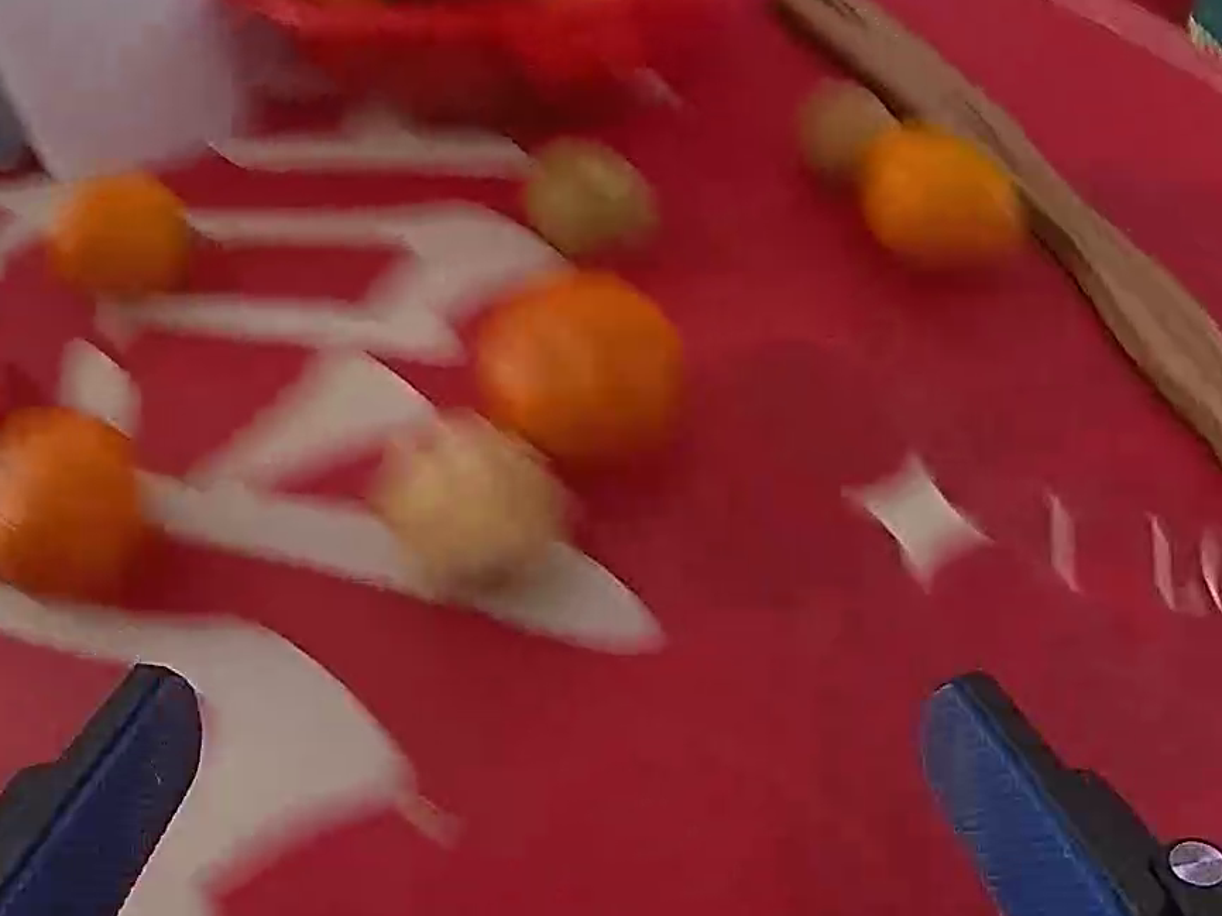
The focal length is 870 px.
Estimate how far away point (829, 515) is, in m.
0.162
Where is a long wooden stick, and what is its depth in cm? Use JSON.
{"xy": [1123, 290], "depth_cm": 18.1}
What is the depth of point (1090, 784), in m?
0.075
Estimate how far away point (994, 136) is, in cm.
21.6
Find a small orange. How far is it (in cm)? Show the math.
Location: (583, 359)
Opposite edges: (476, 366), (682, 366)
Size in the image = 682 - 476 = 206 px
Actual size: about 3.8 cm
Depth = focal length * actual size / size in the image = 870 * 3.8 / 206 = 16.0 cm
